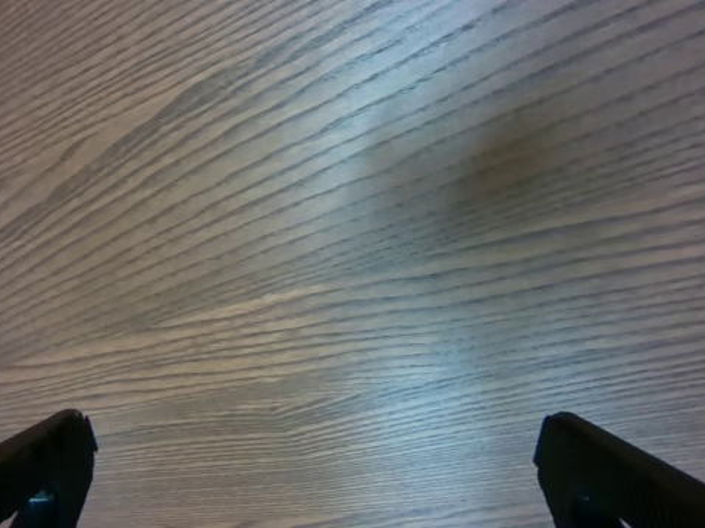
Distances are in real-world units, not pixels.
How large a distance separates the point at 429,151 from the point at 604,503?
173 mm

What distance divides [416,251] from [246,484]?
21.1 centimetres

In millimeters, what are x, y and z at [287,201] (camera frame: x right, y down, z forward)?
(-35, -33, 249)

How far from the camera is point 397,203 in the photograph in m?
0.238

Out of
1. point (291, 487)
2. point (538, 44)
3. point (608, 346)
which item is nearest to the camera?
point (538, 44)

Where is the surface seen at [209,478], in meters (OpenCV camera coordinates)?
(-0.103, 0.154, 0.334)

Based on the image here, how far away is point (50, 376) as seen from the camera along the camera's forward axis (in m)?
0.331

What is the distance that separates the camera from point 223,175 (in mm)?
250

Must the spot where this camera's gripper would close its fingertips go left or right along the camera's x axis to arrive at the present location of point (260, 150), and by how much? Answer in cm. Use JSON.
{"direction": "left", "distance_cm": 4.0}

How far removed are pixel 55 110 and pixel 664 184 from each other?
31.0 centimetres

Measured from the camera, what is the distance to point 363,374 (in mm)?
277

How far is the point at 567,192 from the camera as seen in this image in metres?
0.222

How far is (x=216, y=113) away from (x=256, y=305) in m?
0.109

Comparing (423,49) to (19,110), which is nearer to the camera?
(423,49)

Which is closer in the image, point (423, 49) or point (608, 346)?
point (423, 49)

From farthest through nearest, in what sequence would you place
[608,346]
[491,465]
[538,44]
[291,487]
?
[291,487] → [491,465] → [608,346] → [538,44]

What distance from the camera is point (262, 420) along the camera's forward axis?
1.000ft

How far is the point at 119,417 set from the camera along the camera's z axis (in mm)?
331

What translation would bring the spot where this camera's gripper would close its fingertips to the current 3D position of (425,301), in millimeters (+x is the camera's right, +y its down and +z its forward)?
(45, -15, 160)

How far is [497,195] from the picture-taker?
22.8 cm

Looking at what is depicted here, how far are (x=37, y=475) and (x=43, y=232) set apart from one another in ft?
0.867

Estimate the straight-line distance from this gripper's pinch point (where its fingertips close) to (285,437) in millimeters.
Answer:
228

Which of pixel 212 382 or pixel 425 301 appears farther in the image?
pixel 212 382

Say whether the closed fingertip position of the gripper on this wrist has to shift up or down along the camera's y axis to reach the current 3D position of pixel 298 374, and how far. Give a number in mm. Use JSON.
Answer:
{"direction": "down", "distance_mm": 32}

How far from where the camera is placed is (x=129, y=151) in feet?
0.840

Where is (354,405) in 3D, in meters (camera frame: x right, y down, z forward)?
(0.001, 0.085, 0.286)

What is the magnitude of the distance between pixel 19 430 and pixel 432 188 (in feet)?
1.220
